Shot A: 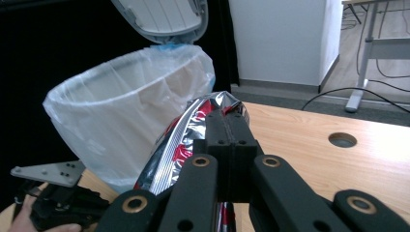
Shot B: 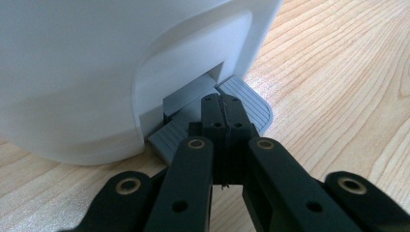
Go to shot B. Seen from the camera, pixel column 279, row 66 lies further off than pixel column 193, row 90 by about 47 mm.
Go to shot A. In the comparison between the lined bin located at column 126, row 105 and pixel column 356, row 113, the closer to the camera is the lined bin located at column 126, row 105.
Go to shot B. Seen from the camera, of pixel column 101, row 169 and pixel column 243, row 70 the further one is pixel column 243, row 70.
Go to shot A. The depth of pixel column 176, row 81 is 258 mm.
